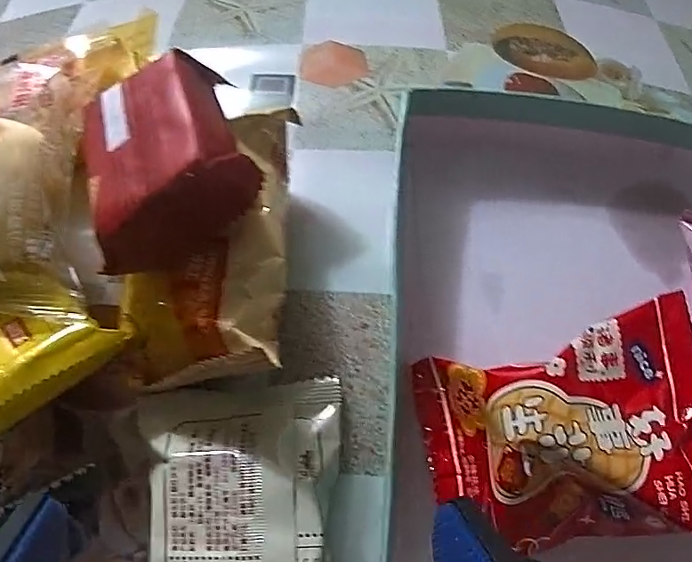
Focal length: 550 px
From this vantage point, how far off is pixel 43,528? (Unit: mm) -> 81 mm.
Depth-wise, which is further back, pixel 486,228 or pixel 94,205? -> Pixel 486,228.
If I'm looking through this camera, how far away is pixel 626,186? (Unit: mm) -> 207 mm.
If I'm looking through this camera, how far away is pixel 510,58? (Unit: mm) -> 238 mm.
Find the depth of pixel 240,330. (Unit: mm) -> 141 mm.
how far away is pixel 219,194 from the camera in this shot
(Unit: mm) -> 140 mm.
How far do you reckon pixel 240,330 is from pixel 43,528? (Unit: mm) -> 73 mm.
